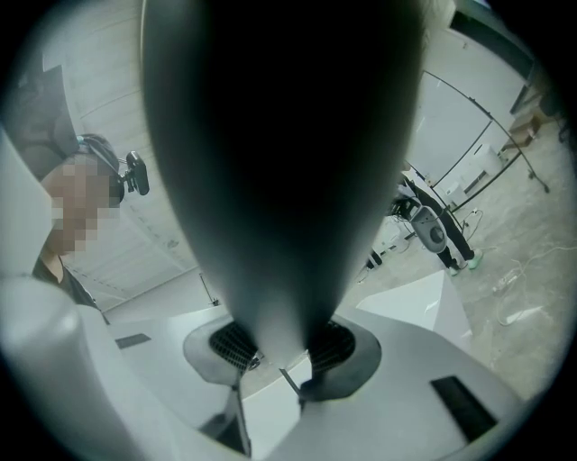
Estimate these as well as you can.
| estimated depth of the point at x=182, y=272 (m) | 2.8 |
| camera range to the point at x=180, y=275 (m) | 2.9 |
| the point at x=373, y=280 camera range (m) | 2.7 |
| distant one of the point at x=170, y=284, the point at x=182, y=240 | point at x=170, y=284 |
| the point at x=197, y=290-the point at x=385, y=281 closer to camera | point at x=385, y=281 |
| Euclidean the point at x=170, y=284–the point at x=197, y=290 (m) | 0.7 |
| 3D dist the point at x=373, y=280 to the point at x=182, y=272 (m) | 4.5 |
